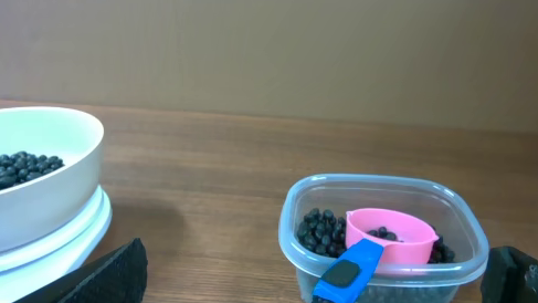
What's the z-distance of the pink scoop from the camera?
I'd say 10.4in.

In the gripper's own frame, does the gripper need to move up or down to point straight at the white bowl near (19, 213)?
Go down.

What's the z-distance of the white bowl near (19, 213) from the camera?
I'd say 10.0in.

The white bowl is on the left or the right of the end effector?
Should be left.

